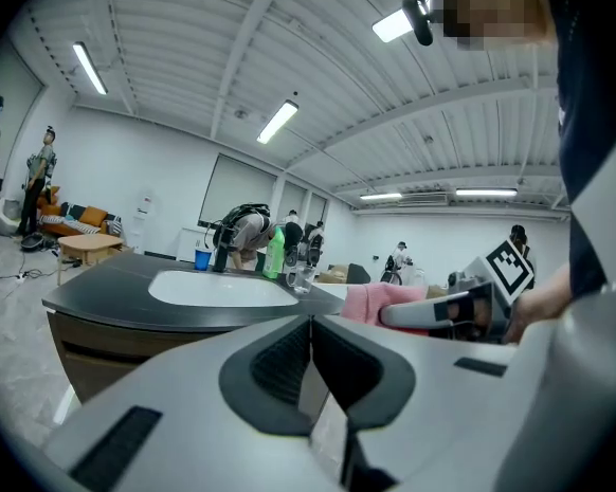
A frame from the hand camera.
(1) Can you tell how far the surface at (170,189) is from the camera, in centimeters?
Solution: The surface at (170,189) appears at a camera distance of 257 cm.
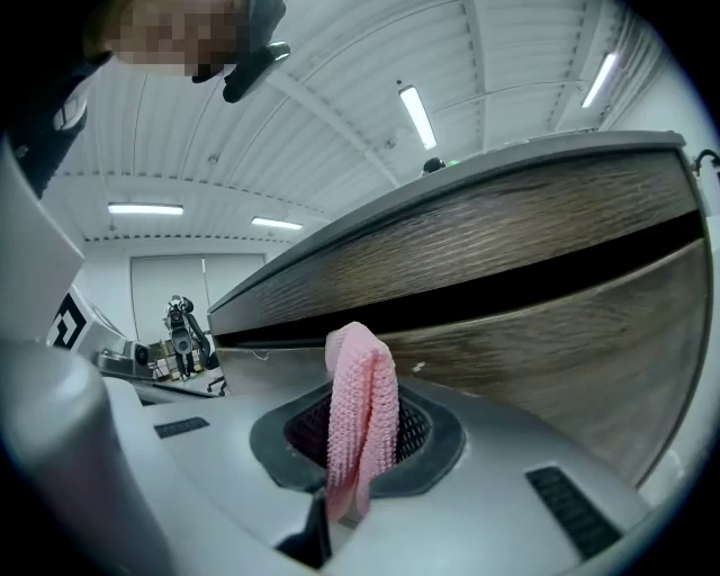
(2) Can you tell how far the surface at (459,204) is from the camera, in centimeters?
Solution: The surface at (459,204) appears at a camera distance of 8 cm.
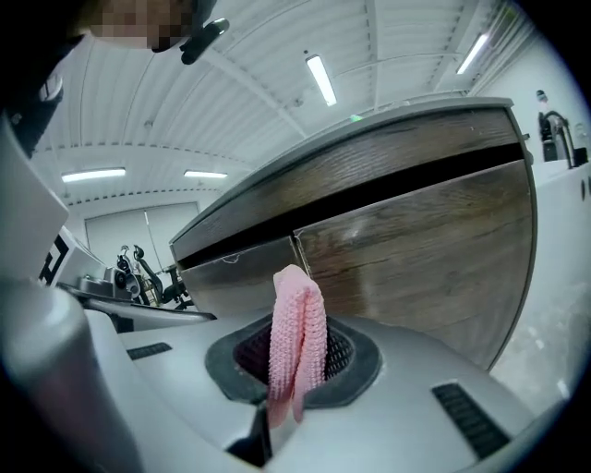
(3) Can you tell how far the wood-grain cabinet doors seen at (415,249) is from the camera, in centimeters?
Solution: The wood-grain cabinet doors seen at (415,249) appears at a camera distance of 13 cm.
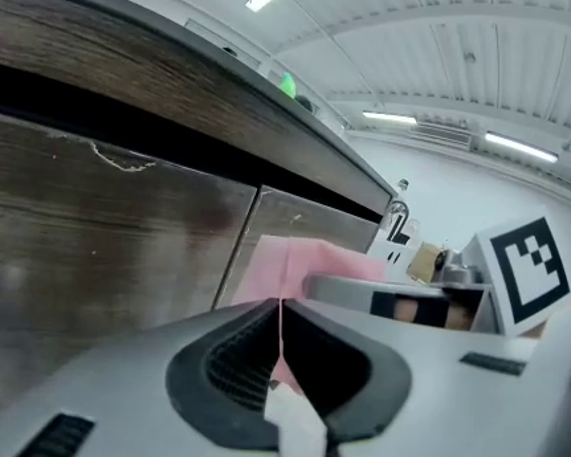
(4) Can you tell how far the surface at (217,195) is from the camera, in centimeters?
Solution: The surface at (217,195) appears at a camera distance of 18 cm.
